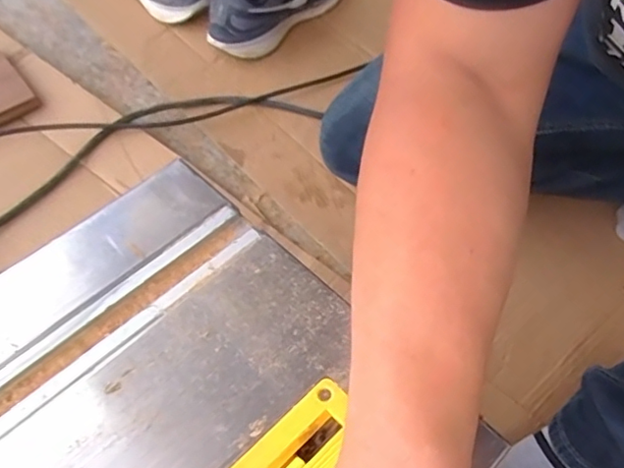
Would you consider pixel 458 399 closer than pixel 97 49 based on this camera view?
Yes

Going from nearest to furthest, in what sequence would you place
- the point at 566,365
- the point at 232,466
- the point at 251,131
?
1. the point at 232,466
2. the point at 566,365
3. the point at 251,131

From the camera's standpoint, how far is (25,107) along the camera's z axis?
2.772 ft

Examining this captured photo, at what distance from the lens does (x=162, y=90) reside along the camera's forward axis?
2.907ft

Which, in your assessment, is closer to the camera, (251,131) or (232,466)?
(232,466)

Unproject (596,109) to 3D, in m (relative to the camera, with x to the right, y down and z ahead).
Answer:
(0.262, -0.113, 0.501)

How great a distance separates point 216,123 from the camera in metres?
0.83

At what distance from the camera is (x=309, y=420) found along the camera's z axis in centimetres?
31.1

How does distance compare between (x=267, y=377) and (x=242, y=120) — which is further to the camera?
(x=242, y=120)

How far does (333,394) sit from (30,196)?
1.927 ft

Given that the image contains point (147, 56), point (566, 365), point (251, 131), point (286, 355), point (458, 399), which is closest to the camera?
point (458, 399)

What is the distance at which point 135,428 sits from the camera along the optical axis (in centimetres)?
31.2

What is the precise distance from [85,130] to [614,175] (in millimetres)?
672

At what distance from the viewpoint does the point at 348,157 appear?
2.218ft

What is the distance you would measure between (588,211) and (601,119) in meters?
0.26

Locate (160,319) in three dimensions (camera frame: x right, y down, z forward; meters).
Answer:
(-0.090, 0.054, 0.351)

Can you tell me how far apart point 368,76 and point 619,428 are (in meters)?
0.45

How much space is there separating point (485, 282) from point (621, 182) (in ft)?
1.45

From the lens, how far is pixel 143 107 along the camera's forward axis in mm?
869

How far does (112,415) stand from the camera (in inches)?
12.44

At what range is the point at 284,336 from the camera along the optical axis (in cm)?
34.0

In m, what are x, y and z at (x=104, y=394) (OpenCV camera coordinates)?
(-0.115, 0.092, 0.323)

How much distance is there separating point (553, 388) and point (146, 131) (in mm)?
626
